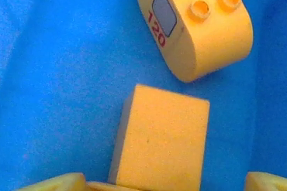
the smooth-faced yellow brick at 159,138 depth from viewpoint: 11.7 centimeters.
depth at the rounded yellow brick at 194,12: 12.7 centimeters.
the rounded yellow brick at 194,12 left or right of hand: Right.
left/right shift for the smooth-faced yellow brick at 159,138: Left: 0.2 centimeters.
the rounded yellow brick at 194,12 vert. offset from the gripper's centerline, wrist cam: Up: 4.0 centimeters.
